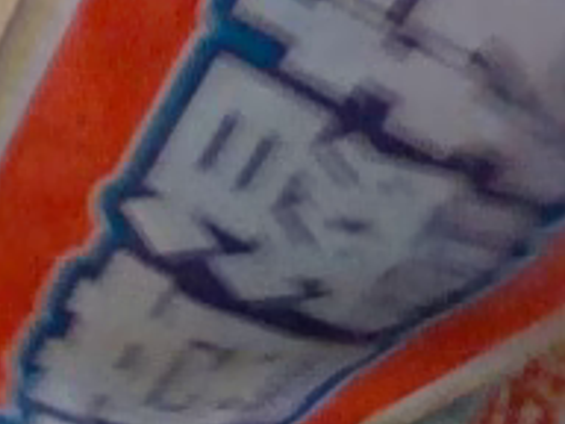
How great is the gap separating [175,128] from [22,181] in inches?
0.49

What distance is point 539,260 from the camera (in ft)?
0.257

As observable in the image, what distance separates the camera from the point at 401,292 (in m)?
0.078

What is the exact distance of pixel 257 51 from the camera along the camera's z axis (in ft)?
0.229

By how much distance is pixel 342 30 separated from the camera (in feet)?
0.228

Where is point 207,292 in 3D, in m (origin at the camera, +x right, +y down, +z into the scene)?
(-0.006, 0.006, 0.076)

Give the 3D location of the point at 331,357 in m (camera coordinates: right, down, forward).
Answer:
(0.004, 0.012, 0.081)

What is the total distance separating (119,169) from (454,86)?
2.5 centimetres

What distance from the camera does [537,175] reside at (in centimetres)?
7.4

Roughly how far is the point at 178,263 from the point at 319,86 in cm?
1.7

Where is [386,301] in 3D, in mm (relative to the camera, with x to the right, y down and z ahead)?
(8, 7, 79)

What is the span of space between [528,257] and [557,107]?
0.040 ft

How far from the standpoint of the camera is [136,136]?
0.071 m

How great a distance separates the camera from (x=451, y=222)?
7.5cm

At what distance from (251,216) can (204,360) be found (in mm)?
14

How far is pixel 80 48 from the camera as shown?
6.9 cm

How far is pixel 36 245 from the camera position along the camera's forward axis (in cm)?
7.3
